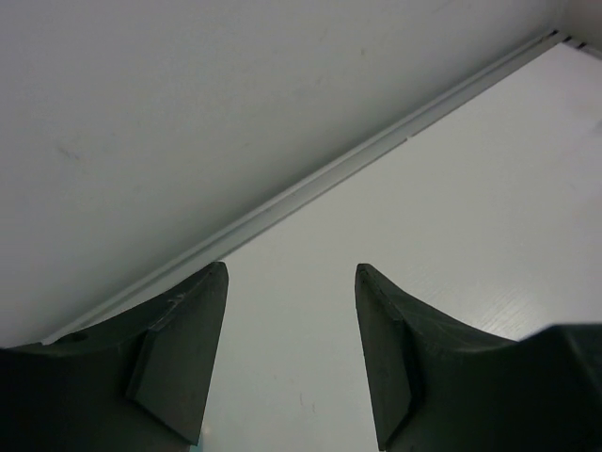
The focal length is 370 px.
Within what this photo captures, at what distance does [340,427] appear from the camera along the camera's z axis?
0.392 metres

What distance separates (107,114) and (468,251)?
453 millimetres

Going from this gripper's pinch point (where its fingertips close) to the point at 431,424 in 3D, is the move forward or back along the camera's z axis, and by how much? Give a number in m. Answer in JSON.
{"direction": "back", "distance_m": 0.081}

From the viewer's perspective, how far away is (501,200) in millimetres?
513

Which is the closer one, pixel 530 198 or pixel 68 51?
pixel 68 51

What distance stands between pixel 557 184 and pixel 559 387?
590mm

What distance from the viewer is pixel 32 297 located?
471 mm

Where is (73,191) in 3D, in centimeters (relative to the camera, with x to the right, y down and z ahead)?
(-25.7, -4.4, 40.6)

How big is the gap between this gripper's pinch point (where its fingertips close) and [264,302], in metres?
0.339

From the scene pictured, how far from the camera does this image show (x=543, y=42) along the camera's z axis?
69.6 centimetres

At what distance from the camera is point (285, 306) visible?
0.471m

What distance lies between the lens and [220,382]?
1.415ft

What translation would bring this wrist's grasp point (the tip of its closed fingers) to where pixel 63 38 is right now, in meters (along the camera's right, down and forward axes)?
(-0.197, -0.179, 0.157)

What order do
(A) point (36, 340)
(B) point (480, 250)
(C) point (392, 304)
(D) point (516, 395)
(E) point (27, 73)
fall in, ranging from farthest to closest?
(A) point (36, 340) > (B) point (480, 250) > (E) point (27, 73) > (C) point (392, 304) > (D) point (516, 395)

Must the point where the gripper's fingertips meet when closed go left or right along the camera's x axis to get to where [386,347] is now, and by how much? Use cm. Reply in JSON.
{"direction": "right", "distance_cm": 2.7}

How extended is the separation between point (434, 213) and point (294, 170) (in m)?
0.227

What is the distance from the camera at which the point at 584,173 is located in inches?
20.41

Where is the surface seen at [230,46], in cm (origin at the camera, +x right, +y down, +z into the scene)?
(-7.9, -19.9, 39.5)

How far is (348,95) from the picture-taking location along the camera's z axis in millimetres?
550

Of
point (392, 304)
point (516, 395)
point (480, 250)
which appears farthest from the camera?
point (480, 250)

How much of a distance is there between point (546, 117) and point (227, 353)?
1.971 feet

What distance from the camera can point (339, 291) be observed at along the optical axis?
472 millimetres

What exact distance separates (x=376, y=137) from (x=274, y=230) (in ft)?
0.807

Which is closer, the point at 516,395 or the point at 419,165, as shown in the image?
the point at 516,395

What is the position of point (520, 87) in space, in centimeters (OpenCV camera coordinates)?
(37.2, -24.7, 62.3)

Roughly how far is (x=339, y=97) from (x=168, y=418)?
1.711 ft
